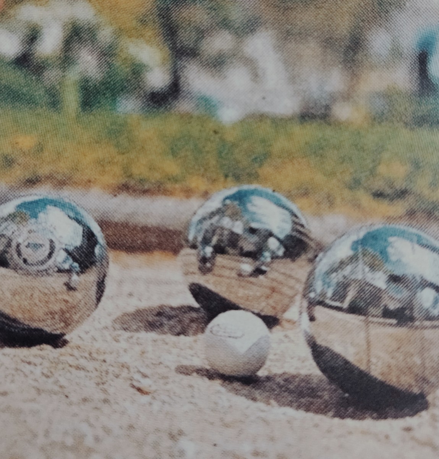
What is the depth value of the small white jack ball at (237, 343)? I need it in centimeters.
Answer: The distance from the camera to the small white jack ball at (237, 343) is 40.0 centimeters.
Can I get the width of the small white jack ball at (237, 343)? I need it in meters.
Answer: From the image, the width of the small white jack ball at (237, 343) is estimated at 0.032 meters.
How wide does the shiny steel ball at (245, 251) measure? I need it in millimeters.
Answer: Side to side, the width of the shiny steel ball at (245, 251) is about 68 millimeters.
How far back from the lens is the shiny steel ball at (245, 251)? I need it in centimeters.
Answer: The shiny steel ball at (245, 251) has a depth from the camera of 41.4 centimeters.
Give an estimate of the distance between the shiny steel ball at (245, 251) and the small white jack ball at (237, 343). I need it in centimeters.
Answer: From the shiny steel ball at (245, 251) to the small white jack ball at (237, 343) it is 4.6 centimeters.
